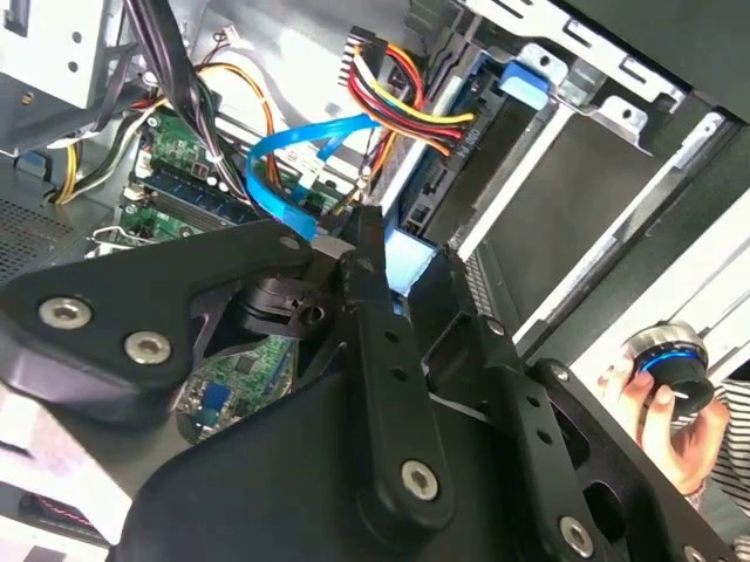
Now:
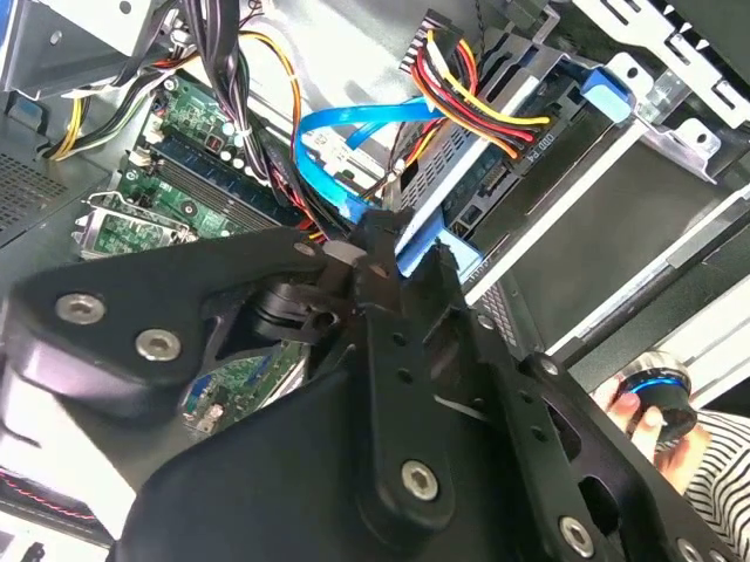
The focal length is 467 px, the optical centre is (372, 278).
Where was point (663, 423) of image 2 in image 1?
[680, 396]
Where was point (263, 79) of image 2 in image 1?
[238, 105]
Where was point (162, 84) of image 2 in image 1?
[145, 122]
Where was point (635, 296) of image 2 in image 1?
[589, 274]
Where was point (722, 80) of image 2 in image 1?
[628, 57]
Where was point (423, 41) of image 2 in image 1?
[352, 56]
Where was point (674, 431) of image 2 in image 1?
[693, 404]
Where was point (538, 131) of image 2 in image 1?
[465, 128]
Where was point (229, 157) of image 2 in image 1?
[214, 182]
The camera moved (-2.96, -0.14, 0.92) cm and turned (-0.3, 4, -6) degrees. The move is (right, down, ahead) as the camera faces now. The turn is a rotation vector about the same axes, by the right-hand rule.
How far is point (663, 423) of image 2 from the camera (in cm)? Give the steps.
Same point in image 1: (680, 396)
Lens distortion: small
Corrected for the turn = (680, 396) rotated by (0.3, -4, 6) degrees = (622, 417)
Disparity in x = 622 - 663 = -41 px
Pixels from centre = 622 - 372 = 250 px
Depth = (focal length * move right - pixels from centre * move ahead) / disparity = (467 * (-2.96) - 250 * 0.92) / (-41) = (-1382.32 - 230) / (-41) = -1612.32 / (-41) = 39.3 cm
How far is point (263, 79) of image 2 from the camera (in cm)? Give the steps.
Same point in image 1: (238, 105)
Lens distortion: small
Corrected for the turn = (238, 105) rotated by (0.3, -4, 6) degrees = (221, 83)
Disparity in x = 221 - 263 = -42 px
Pixels from centre = 221 - 372 = -151 px
Depth = (focal length * move right - pixels from centre * move ahead) / disparity = (467 * (-2.96) - (-151) * 0.92) / (-42) = (-1382.32 - (-138.92)) / (-42) = -1243.4 / (-42) = 29.6 cm
